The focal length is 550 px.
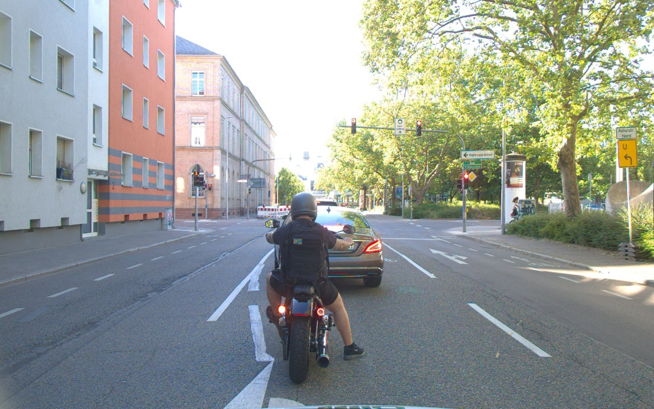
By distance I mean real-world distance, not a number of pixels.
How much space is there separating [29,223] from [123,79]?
30.7 ft

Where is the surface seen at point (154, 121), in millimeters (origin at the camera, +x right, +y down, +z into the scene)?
(-8934, -3798, 27594)

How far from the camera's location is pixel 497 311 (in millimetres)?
7932

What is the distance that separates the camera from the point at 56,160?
1742 cm

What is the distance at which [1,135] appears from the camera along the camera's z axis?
14.9 meters

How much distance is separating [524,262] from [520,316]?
7885mm

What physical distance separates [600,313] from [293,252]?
213 inches

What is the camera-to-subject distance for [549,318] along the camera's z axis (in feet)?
25.0

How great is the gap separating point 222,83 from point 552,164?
3166cm

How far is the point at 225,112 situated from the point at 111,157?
3001 centimetres

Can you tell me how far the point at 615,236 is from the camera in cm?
1654

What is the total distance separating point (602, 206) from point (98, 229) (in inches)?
735

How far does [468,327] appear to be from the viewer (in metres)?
6.94

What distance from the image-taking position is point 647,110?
23482mm

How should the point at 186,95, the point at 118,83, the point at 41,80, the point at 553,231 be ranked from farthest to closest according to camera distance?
the point at 186,95
the point at 118,83
the point at 553,231
the point at 41,80

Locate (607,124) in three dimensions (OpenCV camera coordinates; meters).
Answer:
(10.62, -2.83, 21.23)

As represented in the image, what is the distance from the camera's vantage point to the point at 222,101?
161ft

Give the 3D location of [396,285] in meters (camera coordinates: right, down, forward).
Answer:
(1.21, 1.51, 10.39)

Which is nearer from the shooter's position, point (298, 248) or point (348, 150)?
point (298, 248)

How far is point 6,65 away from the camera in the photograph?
48.9 feet

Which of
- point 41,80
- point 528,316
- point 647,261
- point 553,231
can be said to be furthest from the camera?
point 553,231

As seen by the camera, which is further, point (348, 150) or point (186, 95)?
point (348, 150)

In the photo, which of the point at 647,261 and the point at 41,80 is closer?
the point at 647,261
